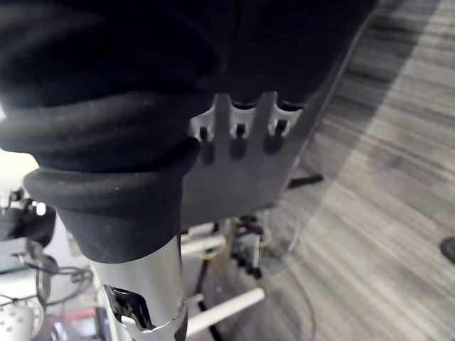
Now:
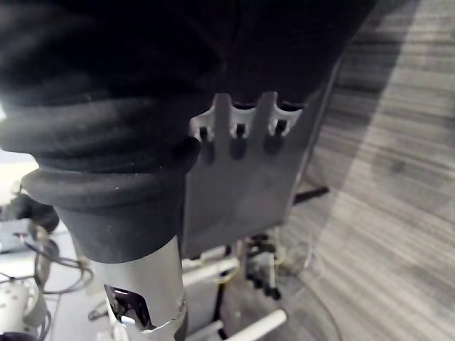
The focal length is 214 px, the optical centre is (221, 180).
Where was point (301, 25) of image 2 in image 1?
on the gripper
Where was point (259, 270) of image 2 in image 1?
[244, 250]
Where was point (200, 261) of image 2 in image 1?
[188, 236]
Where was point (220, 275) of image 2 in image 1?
[206, 252]
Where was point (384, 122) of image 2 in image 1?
[389, 115]
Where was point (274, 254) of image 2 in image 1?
[261, 236]
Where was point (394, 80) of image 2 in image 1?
[405, 72]
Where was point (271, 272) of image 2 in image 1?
[256, 253]
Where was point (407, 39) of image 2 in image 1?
[427, 30]
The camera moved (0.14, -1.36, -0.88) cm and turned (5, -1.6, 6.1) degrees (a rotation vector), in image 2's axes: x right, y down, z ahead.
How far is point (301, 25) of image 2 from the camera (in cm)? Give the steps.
Same point in image 1: it moves with the camera, so can't triangulate
Estimated depth: about 5.7 cm
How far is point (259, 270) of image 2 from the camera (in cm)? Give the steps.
Same point in image 1: (244, 250)
Lens distortion: small
Without the rotation = (244, 250) rotated by (-5, 1.6, -6.1) degrees = (260, 268)
Shift in y = 268 - 270 = -2 px, too small to triangulate
Estimated depth: about 109.0 cm
